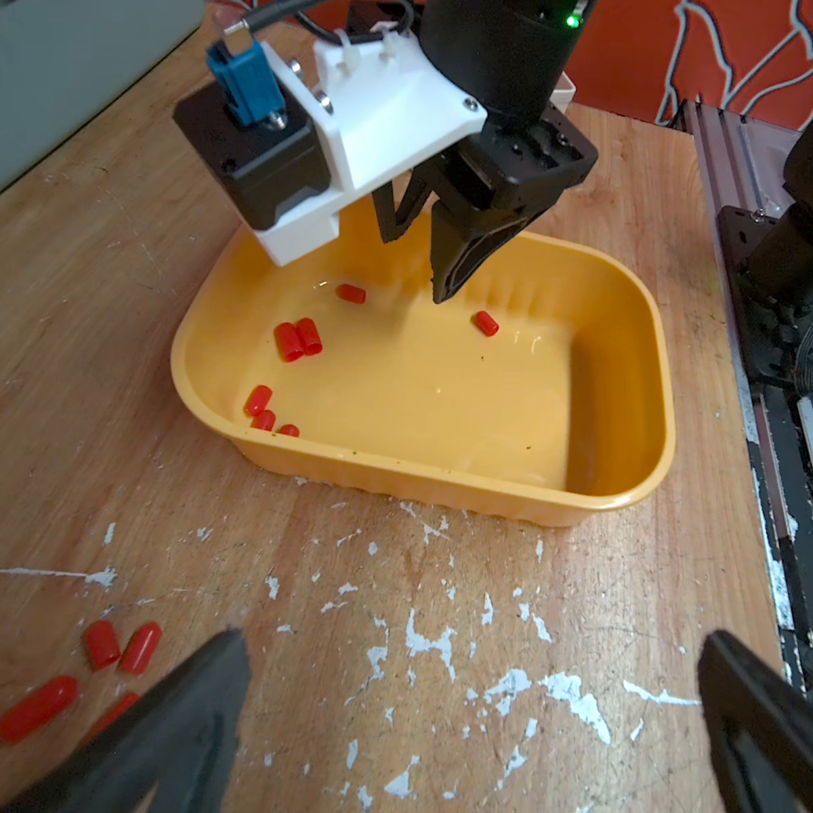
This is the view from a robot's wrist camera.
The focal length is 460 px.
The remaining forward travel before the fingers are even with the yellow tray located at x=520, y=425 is 19.0cm.
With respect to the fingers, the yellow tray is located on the right.
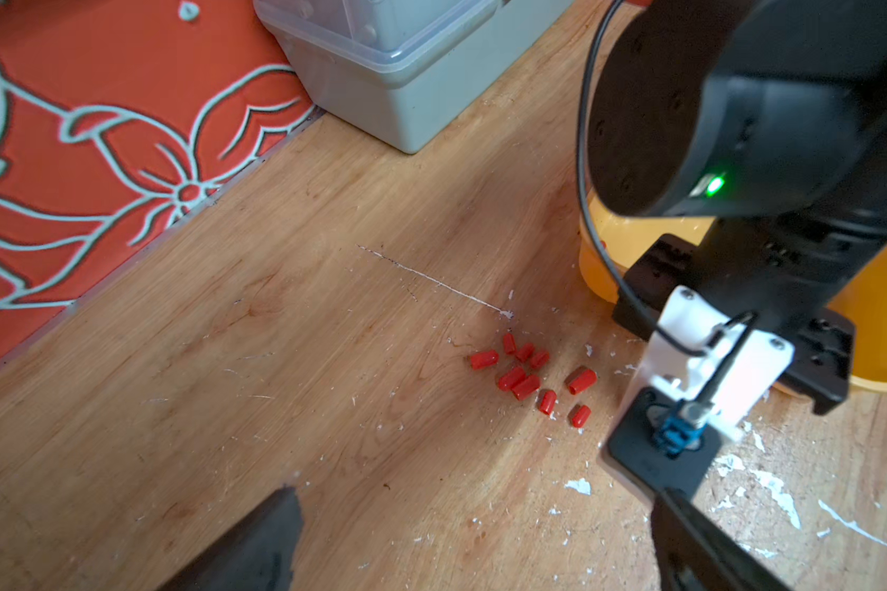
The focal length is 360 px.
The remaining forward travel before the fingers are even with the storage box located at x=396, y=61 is 32.1cm.
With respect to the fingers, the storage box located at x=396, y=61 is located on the left.
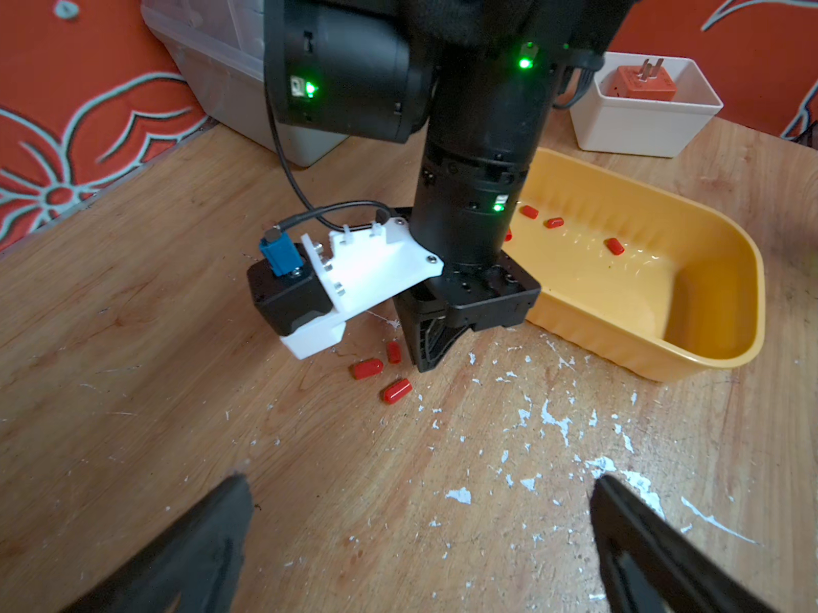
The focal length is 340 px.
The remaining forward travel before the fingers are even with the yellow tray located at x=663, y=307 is 23.3cm.
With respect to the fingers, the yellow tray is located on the right.
